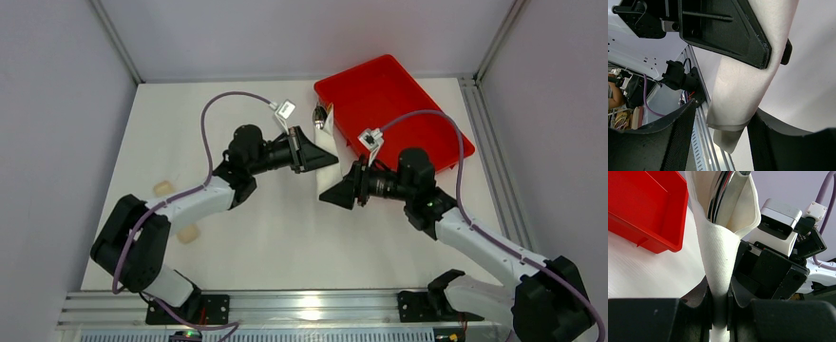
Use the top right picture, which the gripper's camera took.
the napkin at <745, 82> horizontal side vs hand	right
